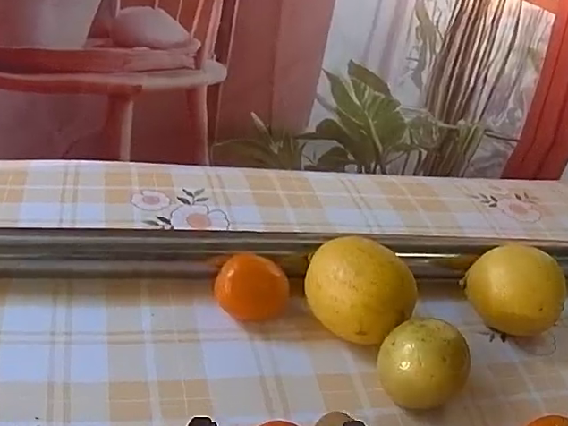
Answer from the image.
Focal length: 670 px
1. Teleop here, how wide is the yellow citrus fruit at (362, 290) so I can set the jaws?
Around 2.2 inches, I'd say.
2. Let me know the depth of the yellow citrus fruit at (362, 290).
13.3 inches or so.
